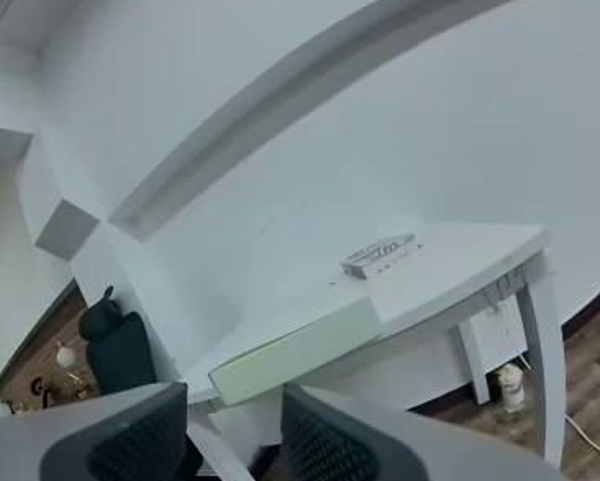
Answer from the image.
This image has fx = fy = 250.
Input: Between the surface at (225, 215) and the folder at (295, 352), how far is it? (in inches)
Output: 31.7 inches
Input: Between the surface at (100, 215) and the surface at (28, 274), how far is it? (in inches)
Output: 47.5 inches
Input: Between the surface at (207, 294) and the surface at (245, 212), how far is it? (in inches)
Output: 16.3 inches
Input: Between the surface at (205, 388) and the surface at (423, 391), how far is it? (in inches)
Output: 36.4 inches
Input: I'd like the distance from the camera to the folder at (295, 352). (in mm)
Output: 318 millimeters
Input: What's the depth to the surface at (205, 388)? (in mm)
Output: 420 millimeters
